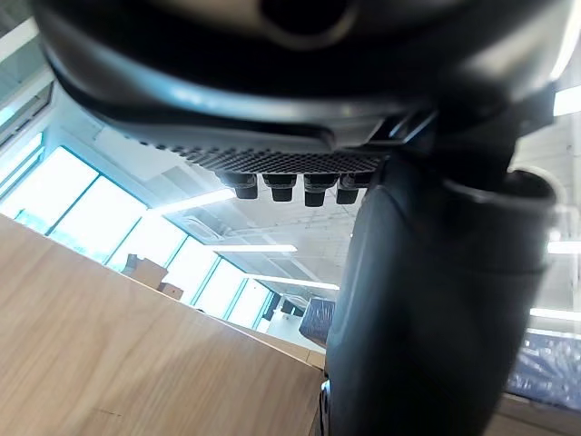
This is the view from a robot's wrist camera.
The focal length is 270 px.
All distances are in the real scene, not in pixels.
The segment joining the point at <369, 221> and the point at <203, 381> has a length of 249 millimeters.
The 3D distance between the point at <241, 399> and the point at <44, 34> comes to 291 millimeters.
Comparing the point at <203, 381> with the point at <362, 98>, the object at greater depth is the point at <203, 381>.
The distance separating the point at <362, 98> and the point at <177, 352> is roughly 256 millimeters.
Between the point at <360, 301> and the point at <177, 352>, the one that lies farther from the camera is the point at <177, 352>.
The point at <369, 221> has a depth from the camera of 61 millimeters.
